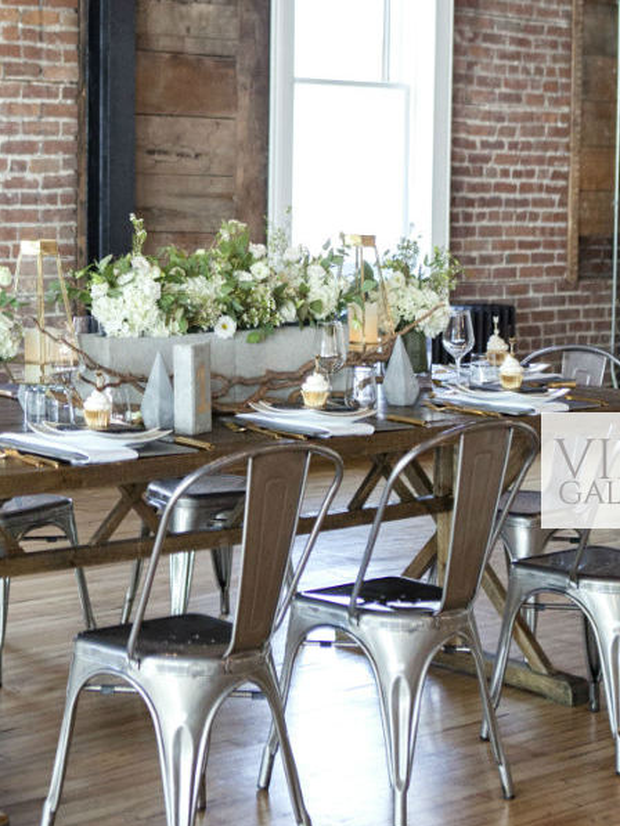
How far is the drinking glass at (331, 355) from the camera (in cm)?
415.2
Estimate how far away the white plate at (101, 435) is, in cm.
367.4
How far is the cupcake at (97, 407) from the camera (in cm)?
375.2
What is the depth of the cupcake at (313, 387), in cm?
417.2
